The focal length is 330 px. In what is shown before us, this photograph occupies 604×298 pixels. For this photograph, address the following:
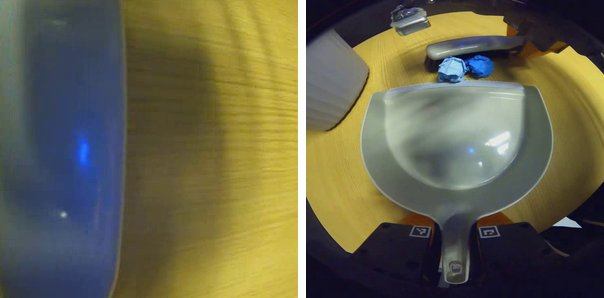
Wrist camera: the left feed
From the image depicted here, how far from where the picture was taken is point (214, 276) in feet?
0.656

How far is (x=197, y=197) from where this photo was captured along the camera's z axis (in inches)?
7.59

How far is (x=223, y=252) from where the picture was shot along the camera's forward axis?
20.3cm

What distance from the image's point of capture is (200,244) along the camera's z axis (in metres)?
0.194

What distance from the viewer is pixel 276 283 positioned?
9.17 inches
